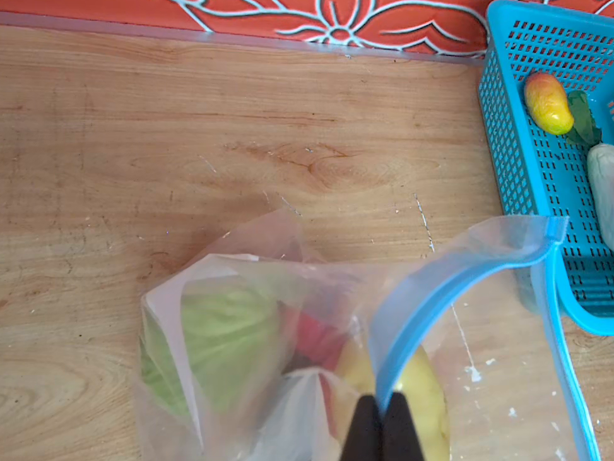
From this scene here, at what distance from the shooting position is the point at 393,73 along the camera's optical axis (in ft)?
1.689

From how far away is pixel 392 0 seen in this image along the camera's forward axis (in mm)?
482

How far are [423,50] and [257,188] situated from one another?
30.6cm

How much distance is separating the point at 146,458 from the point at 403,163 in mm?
336

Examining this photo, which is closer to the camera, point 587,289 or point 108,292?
point 108,292

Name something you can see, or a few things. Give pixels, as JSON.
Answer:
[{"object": "zipper", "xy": [423, 300]}, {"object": "yellow fruit", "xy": [432, 401]}]

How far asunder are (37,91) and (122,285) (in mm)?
207

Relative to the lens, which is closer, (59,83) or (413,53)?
(59,83)

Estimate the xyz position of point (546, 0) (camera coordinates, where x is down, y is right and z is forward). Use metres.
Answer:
(-0.278, 0.312, 0.480)

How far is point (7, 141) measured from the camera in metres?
0.428

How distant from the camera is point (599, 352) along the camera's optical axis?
413 millimetres

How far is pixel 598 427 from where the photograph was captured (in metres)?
0.386

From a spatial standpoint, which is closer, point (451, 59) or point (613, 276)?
point (613, 276)

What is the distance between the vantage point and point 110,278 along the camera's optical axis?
39.5cm

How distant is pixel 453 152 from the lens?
48.1 cm

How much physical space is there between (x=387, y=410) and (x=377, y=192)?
37.5 centimetres

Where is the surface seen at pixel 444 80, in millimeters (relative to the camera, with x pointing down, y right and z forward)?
(-185, 183, 522)

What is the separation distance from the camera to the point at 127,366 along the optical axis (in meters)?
0.374
